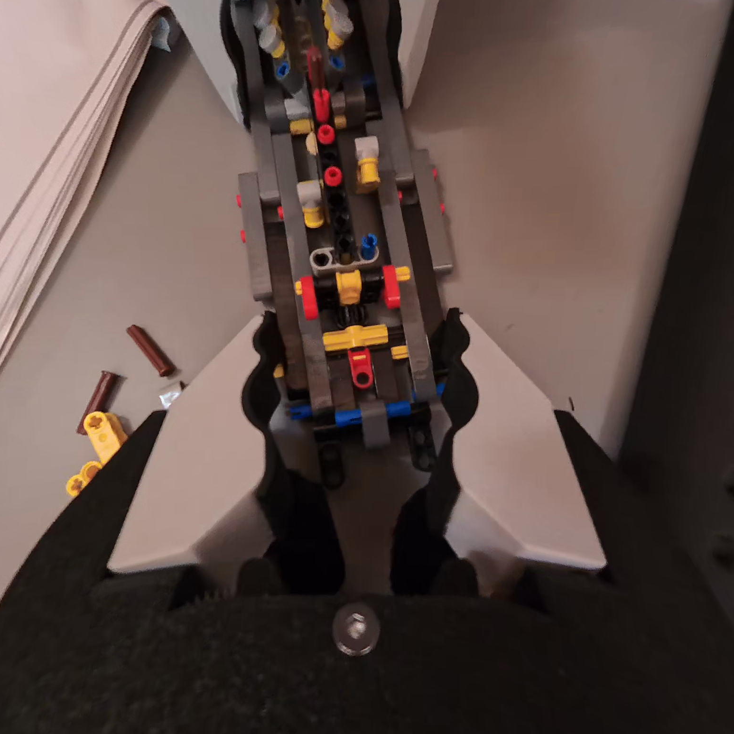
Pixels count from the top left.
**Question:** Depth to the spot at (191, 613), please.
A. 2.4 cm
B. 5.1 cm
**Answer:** B

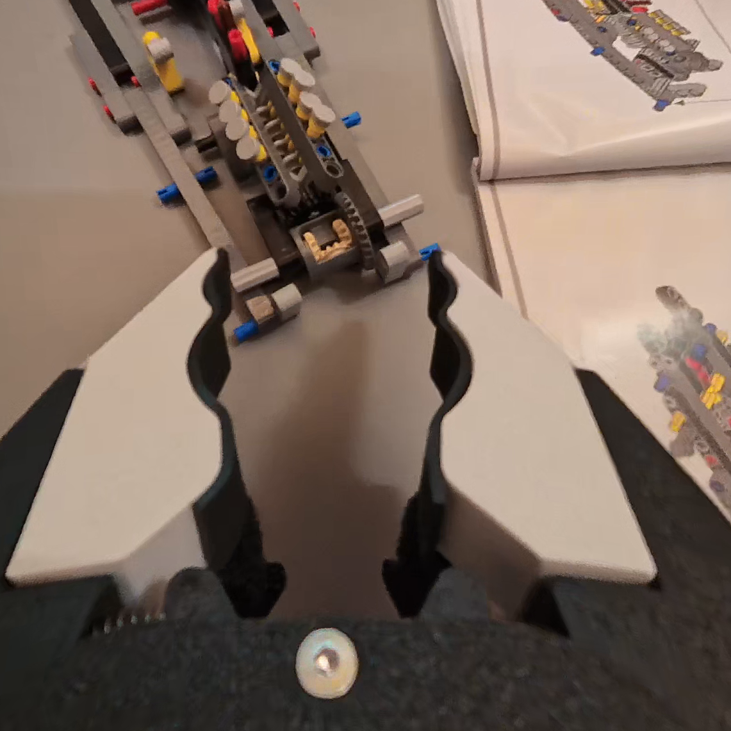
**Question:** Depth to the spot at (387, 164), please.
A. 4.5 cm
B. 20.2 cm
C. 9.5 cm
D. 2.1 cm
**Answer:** B

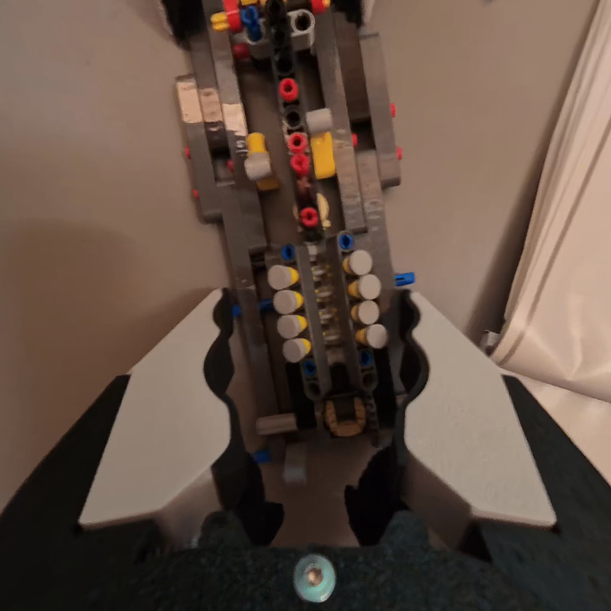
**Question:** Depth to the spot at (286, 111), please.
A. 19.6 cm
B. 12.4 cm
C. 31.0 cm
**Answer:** B

